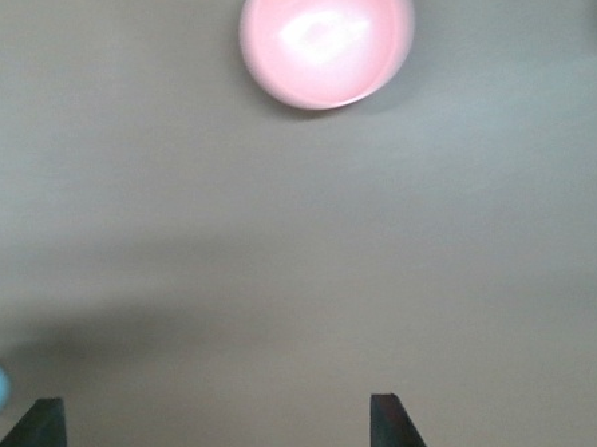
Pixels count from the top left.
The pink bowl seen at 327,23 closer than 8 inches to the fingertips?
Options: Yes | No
No

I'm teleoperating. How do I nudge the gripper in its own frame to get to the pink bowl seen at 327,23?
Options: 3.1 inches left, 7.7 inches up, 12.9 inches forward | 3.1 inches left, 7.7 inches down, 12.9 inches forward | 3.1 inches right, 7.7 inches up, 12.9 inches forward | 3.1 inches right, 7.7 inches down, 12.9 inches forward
3.1 inches right, 7.7 inches up, 12.9 inches forward

